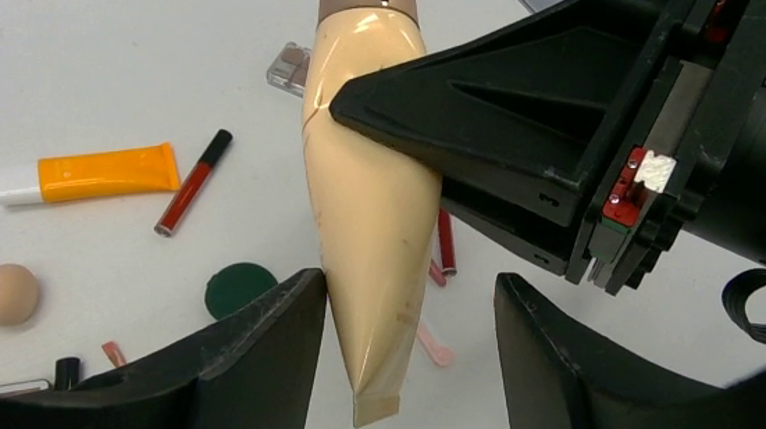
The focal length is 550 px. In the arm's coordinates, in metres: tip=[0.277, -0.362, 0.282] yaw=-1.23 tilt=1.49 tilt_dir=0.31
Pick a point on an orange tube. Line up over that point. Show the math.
Orange tube: pixel (104, 174)
Where the gripper would land: (411, 282)
Gap right in the picture ~ -0.175 m
Gap up in the picture ~ 0.184 m
Picture right, in the arm's axes = (cos(yaw), sin(yaw)) = (cos(-1.23), sin(-1.23)) = (0.334, -0.942)
Picture up, in the arm's axes = (-sin(yaw), cos(yaw)) = (0.942, 0.334)
Move = gap right * picture right + gap up * picture up = -0.175 * (0.334, -0.942) + 0.184 * (0.942, 0.334) = (0.115, 0.226) m
Goal = tip + move = (0.277, -0.362) + (0.115, 0.226) = (0.392, -0.136) m
Distance to move = sqrt(0.115**2 + 0.226**2) = 0.254 m
Lined up before moving (within 0.02 m)? 0.254 >= 0.02, so no
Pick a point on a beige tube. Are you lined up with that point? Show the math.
Beige tube: pixel (369, 199)
Where the gripper would land: (411, 282)
Gap right in the picture ~ -0.015 m
Gap up in the picture ~ 0.017 m
Picture right, in the arm's axes = (cos(yaw), sin(yaw)) = (cos(-1.23), sin(-1.23)) = (0.334, -0.942)
Picture up, in the arm's axes = (-sin(yaw), cos(yaw)) = (0.942, 0.334)
Move = gap right * picture right + gap up * picture up = -0.015 * (0.334, -0.942) + 0.017 * (0.942, 0.334) = (0.011, 0.020) m
Goal = tip + move = (0.277, -0.362) + (0.011, 0.020) = (0.288, -0.342) m
Distance to move = sqrt(0.011**2 + 0.020**2) = 0.023 m
Lined up (within 0.02 m)? 0.023 >= 0.02, so no
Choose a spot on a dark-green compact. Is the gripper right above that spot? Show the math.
Dark-green compact: pixel (239, 290)
Where the gripper would land: (411, 282)
Gap right in the picture ~ -0.064 m
Gap up in the picture ~ 0.111 m
Picture right, in the arm's axes = (cos(yaw), sin(yaw)) = (cos(-1.23), sin(-1.23)) = (0.334, -0.942)
Picture up, in the arm's axes = (-sin(yaw), cos(yaw)) = (0.942, 0.334)
Move = gap right * picture right + gap up * picture up = -0.064 * (0.334, -0.942) + 0.111 * (0.942, 0.334) = (0.083, 0.097) m
Goal = tip + move = (0.277, -0.362) + (0.083, 0.097) = (0.360, -0.265) m
Distance to move = sqrt(0.083**2 + 0.097**2) = 0.128 m
Lined up (within 0.02 m)? 0.128 >= 0.02, so no
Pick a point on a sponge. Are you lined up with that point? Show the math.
Sponge: pixel (13, 293)
Where the gripper would land: (411, 282)
Gap right in the picture ~ -0.192 m
Gap up in the picture ~ 0.079 m (measured parallel to the ground, though from here the point appears below the landing spot)
Picture right, in the arm's axes = (cos(yaw), sin(yaw)) = (cos(-1.23), sin(-1.23)) = (0.334, -0.942)
Picture up, in the arm's axes = (-sin(yaw), cos(yaw)) = (0.942, 0.334)
Move = gap right * picture right + gap up * picture up = -0.192 * (0.334, -0.942) + 0.079 * (0.942, 0.334) = (0.010, 0.207) m
Goal = tip + move = (0.277, -0.362) + (0.010, 0.207) = (0.287, -0.155) m
Distance to move = sqrt(0.010**2 + 0.207**2) = 0.207 m
Lined up (within 0.02 m)? 0.207 >= 0.02, so no
